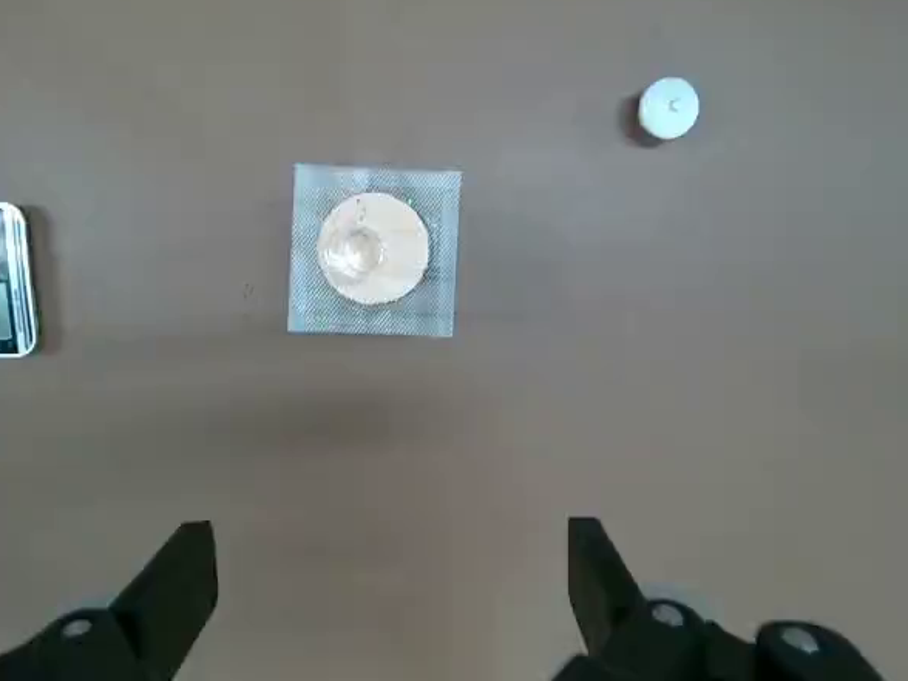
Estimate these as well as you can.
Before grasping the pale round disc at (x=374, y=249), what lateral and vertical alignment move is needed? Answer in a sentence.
3.4 centimetres left and 6.8 centimetres up should do it.
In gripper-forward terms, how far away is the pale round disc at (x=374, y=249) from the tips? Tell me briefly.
Around 29.8 centimetres forward.
